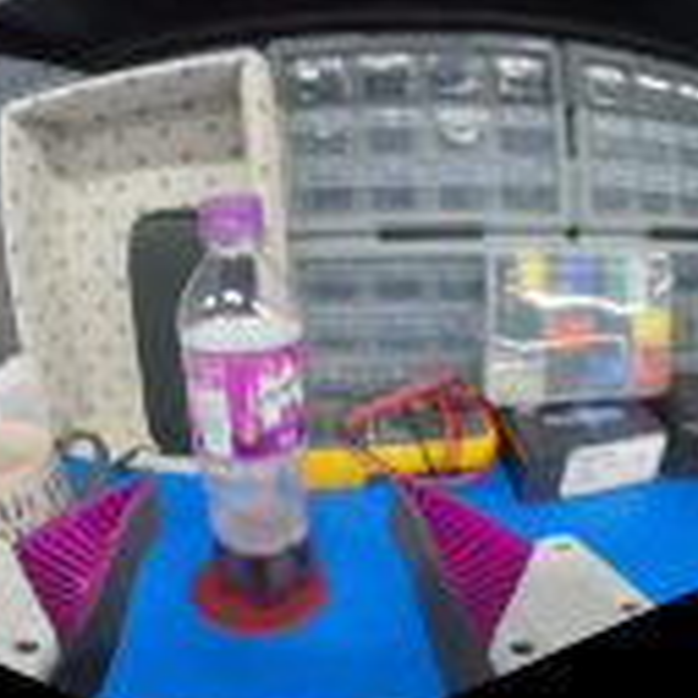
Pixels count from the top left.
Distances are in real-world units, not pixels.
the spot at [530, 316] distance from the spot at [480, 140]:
18.4 cm.
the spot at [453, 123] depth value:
44.6 cm.
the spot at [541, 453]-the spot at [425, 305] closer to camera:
The spot at [541, 453].
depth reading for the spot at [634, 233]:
47.0 cm.
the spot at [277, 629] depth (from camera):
28.5 cm.
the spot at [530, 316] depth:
45.0 cm.
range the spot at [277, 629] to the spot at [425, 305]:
35.1 cm.
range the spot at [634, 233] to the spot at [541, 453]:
28.0 cm.
